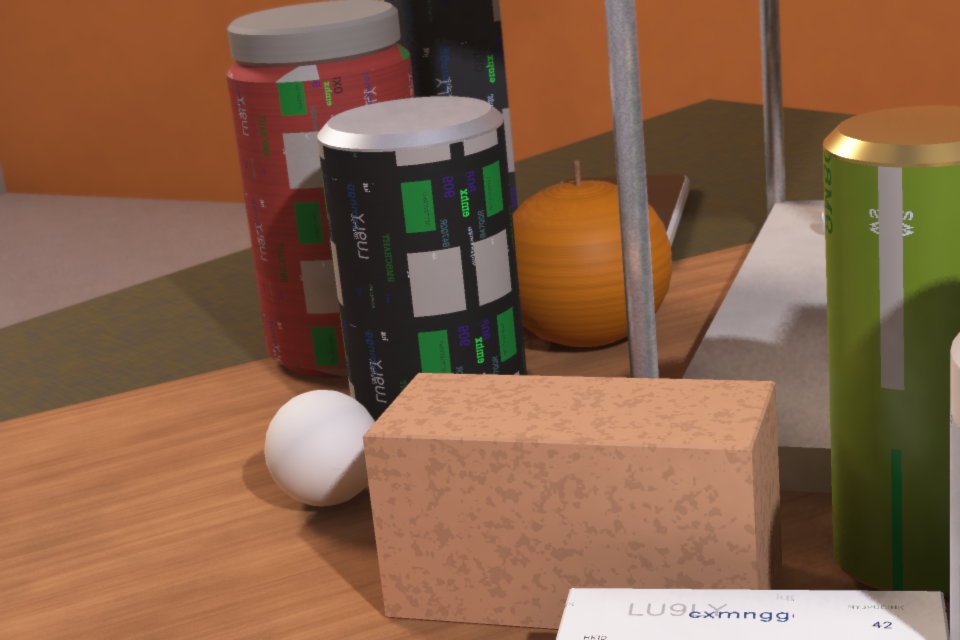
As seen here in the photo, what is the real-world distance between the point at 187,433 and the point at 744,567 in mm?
270

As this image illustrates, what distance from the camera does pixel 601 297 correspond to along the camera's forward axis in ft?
2.150

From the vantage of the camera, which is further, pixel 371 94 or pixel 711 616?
pixel 371 94

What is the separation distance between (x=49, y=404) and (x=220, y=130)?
3.535 metres

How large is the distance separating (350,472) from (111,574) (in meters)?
0.084

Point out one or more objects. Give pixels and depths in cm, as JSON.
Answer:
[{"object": "box", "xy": [570, 492], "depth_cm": 45.6}]

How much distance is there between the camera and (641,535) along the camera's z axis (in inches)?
17.89

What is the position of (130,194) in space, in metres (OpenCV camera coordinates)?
(-0.927, -0.333, 4.358)

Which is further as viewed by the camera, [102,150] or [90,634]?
[102,150]

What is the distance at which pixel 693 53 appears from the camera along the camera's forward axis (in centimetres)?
352.2

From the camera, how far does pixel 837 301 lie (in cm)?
45.4

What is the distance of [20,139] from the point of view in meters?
4.467

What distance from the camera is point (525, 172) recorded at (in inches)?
38.72

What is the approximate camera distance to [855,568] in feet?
1.560

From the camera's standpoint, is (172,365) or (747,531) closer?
(747,531)

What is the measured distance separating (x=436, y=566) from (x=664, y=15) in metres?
3.156

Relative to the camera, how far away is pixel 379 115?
582 mm

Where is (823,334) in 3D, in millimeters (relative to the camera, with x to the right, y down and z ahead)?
(132, 6, 633)
